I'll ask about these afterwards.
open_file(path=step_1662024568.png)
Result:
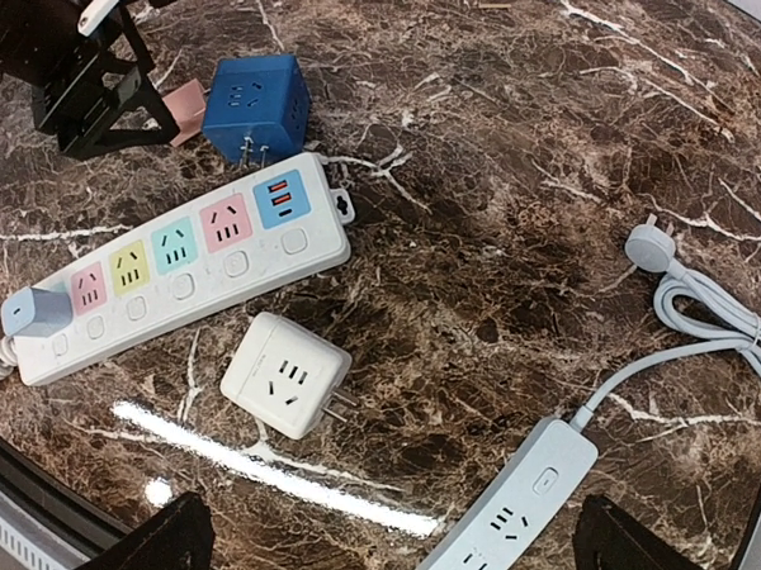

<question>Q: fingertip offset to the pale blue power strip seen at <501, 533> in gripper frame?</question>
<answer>right 6.9 centimeters, then down 15.3 centimeters, then forward 9.9 centimeters</answer>
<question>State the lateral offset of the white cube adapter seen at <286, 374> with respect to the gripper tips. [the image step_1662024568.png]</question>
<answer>left 6.0 centimeters</answer>
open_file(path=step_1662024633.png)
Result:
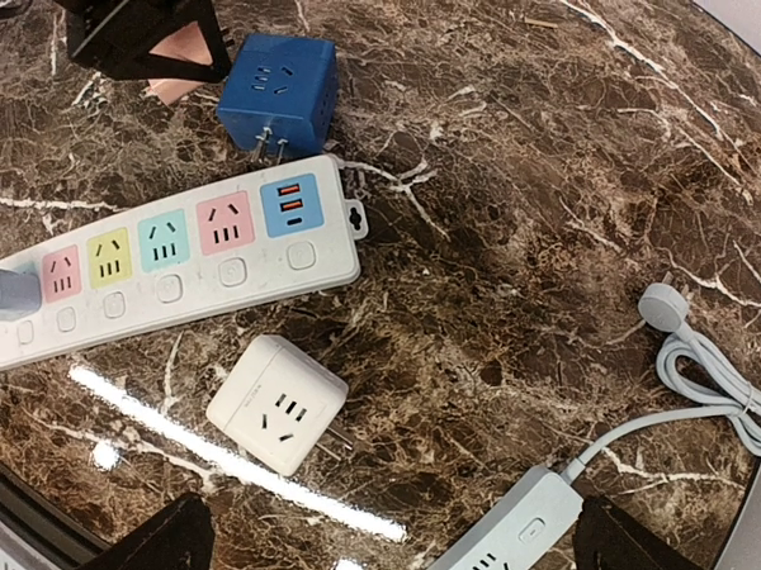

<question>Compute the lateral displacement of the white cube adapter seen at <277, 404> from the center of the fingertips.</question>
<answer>left 6.0 centimeters</answer>
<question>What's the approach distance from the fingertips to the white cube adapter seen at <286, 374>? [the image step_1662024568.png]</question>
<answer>~13.3 centimeters</answer>
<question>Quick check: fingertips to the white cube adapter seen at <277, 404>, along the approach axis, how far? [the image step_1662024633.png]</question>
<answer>~10.6 centimeters</answer>
